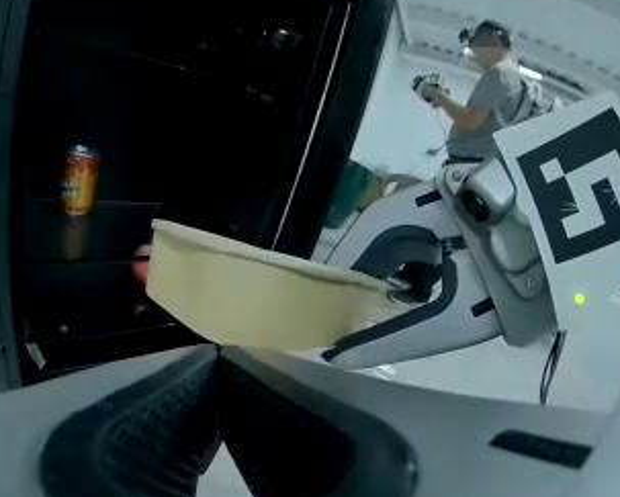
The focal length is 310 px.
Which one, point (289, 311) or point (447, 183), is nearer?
point (289, 311)

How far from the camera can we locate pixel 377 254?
20.5 cm

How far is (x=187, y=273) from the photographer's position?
0.453 feet

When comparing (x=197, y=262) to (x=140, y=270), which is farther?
(x=140, y=270)

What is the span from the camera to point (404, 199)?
197mm

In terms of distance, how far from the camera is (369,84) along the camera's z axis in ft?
1.13

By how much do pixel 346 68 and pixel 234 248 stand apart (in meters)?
0.30

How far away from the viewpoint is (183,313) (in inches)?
5.53

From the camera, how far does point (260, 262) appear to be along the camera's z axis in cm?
13.2

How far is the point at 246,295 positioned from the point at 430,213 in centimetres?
12.0

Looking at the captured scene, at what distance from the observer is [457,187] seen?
0.17 meters

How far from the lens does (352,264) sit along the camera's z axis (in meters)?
0.20

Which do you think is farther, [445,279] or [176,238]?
[445,279]

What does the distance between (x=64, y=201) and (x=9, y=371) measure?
28.7 centimetres

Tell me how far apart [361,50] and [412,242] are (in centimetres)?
25.8

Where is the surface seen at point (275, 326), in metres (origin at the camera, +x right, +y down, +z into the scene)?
(-0.015, 0.036, 0.143)

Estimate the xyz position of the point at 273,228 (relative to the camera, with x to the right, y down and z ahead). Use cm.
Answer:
(-4.9, -2.8, 42.7)
